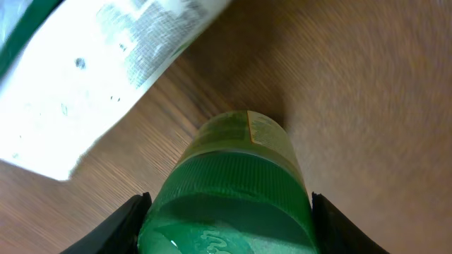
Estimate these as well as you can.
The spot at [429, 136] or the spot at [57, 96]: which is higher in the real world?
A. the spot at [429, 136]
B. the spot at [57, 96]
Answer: B
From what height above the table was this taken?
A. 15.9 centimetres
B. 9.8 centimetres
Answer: A
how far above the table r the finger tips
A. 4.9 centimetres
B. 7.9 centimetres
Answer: B
